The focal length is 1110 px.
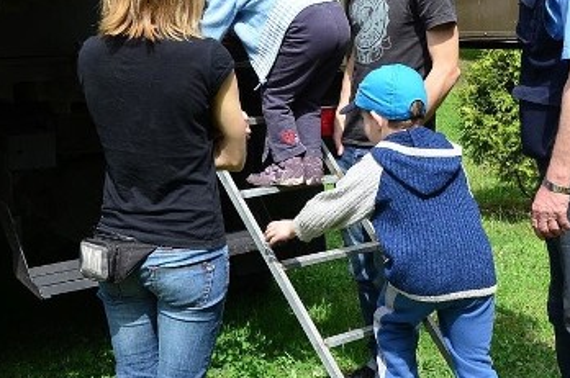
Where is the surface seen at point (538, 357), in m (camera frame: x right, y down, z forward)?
(1.13, 0.75, 4.88)

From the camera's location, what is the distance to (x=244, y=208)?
3.87 metres

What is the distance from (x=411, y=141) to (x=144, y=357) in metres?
1.02

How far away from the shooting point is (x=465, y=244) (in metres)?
3.36

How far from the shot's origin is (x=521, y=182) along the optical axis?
312 inches

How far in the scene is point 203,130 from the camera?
118 inches

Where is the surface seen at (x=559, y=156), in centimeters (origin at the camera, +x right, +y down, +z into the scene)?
(88, -10, 351)

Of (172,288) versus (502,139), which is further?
(502,139)

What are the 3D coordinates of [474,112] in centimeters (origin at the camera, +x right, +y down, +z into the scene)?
(141, -58, 821)

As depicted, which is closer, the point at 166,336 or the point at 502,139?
the point at 166,336

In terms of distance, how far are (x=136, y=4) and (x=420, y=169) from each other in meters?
1.01

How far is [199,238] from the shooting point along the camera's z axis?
118 inches

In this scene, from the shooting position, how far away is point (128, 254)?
2.95 metres

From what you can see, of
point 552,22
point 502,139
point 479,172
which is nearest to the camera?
point 552,22

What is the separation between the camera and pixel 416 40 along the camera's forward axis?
158 inches

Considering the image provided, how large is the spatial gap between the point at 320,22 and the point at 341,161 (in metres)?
0.69

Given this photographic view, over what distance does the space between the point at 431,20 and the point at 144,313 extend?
1.55m

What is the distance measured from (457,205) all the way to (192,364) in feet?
3.14

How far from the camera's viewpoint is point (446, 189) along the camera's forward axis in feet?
11.2

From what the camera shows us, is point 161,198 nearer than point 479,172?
Yes

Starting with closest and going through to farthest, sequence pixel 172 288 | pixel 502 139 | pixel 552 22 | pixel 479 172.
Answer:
pixel 172 288
pixel 552 22
pixel 502 139
pixel 479 172

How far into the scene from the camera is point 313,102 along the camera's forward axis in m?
4.15

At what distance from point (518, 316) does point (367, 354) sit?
1088mm
